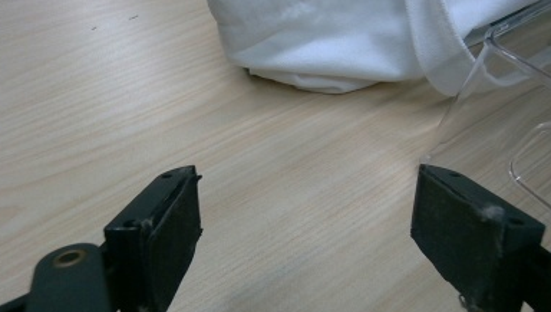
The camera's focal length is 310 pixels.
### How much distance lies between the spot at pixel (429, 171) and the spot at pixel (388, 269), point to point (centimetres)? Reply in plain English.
The distance from the spot at pixel (429, 171) to the spot at pixel (388, 269) is 7.3 centimetres.

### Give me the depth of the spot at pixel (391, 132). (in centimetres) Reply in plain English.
The distance from the camera to the spot at pixel (391, 132) is 18.9 centimetres.

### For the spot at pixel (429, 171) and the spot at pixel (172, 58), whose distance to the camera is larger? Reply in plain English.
Between the spot at pixel (429, 171) and the spot at pixel (172, 58), the one lying at greater depth is the spot at pixel (172, 58).

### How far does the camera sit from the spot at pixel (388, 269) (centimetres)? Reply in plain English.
In this image, the depth of the spot at pixel (388, 269) is roughly 13.7 centimetres.

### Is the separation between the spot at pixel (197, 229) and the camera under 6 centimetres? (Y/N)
N

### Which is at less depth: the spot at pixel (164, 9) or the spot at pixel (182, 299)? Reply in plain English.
Of the spot at pixel (164, 9) and the spot at pixel (182, 299), the camera is closer to the spot at pixel (182, 299).

